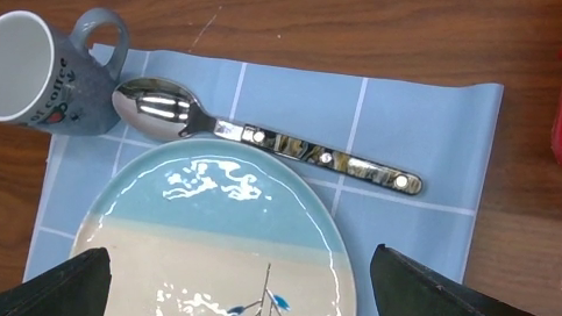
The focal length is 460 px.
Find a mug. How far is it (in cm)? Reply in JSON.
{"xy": [15, 72], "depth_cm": 29.9}
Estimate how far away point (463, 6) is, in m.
0.268
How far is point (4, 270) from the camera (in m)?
0.380
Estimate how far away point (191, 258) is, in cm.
31.0
